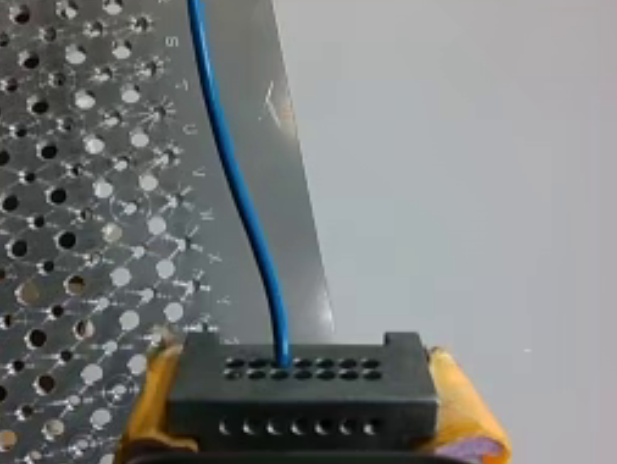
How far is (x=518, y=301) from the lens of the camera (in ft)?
1.251

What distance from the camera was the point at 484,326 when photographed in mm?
376

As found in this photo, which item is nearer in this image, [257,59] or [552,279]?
[257,59]

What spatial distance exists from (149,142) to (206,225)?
0.045 m

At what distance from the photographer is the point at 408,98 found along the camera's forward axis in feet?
1.232

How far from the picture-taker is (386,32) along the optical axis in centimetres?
37.6

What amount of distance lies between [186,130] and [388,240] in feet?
0.369

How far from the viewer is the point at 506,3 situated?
399 mm

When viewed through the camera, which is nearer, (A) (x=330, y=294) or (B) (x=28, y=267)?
(B) (x=28, y=267)

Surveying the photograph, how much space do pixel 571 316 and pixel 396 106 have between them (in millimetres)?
143

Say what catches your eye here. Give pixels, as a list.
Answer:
- connector [301,391]

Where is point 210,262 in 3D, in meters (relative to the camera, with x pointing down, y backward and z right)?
(0.014, -0.333, -0.044)

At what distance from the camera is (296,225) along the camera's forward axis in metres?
0.343

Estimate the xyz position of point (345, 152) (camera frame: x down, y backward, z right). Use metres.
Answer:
(-0.039, -0.365, 0.018)

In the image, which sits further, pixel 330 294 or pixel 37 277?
pixel 330 294

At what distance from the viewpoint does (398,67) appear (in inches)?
14.81

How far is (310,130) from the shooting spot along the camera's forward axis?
361mm

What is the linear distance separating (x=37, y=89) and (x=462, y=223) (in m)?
0.212
